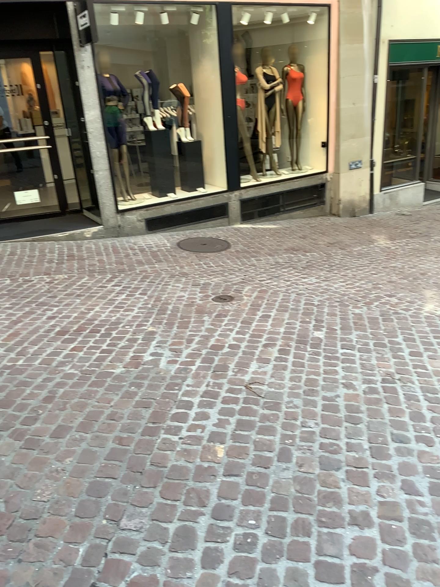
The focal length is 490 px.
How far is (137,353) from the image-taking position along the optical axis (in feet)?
10.3

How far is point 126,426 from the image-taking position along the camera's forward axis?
7.83ft

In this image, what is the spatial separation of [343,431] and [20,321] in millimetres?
2580

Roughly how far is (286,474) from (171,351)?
1333 millimetres

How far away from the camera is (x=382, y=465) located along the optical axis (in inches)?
82.7

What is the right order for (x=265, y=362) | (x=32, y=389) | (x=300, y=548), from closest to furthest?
(x=300, y=548), (x=32, y=389), (x=265, y=362)

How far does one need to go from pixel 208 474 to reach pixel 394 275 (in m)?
3.45

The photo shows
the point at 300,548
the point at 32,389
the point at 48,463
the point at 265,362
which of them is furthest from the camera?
the point at 265,362

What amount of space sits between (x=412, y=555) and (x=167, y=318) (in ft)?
7.94

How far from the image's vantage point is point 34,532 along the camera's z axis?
184cm

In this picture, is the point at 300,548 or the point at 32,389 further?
the point at 32,389

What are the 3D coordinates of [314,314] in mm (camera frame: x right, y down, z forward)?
(729, 175, 3816)

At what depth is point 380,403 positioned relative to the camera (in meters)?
2.55

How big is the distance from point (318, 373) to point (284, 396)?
0.35m

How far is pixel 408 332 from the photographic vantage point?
3.46 m

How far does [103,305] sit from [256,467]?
2.36m

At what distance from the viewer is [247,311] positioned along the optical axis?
388 centimetres

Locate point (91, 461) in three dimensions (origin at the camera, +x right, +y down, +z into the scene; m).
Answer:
(-0.57, 0.75, 2.17)

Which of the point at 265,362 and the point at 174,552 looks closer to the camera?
the point at 174,552

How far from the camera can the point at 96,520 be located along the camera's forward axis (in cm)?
187

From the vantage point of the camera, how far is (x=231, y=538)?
69.5 inches

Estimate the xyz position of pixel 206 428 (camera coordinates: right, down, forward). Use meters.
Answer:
(-0.07, 0.66, 2.36)
